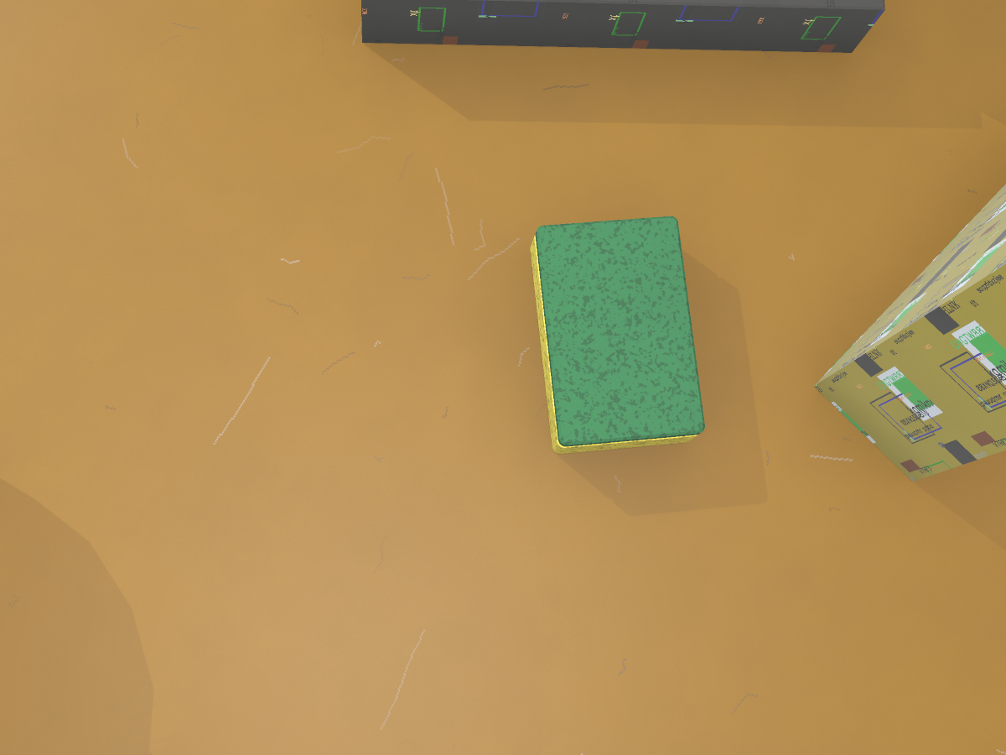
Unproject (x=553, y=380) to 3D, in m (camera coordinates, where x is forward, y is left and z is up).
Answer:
(0.558, -0.020, -0.001)

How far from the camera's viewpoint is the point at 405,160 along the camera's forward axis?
0.598 m

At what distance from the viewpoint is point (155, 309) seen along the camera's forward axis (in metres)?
0.576

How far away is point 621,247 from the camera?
0.571 meters

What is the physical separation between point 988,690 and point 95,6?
47.0 cm

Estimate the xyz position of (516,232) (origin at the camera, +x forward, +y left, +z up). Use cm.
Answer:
(59.6, -0.6, 6.1)

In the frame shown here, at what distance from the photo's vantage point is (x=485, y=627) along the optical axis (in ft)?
1.844

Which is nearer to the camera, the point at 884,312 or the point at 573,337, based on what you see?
the point at 573,337

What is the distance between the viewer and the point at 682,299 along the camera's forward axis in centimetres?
56.9

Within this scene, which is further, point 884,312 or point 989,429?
point 884,312

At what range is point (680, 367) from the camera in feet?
1.848

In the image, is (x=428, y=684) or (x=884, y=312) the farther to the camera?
(x=884, y=312)

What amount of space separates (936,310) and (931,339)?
2.0 centimetres

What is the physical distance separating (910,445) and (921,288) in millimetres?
63

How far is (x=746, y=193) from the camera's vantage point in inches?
23.97

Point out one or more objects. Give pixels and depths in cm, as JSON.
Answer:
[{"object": "sponge", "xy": [615, 335], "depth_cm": 56.3}]

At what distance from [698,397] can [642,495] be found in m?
0.049

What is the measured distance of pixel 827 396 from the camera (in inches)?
23.22
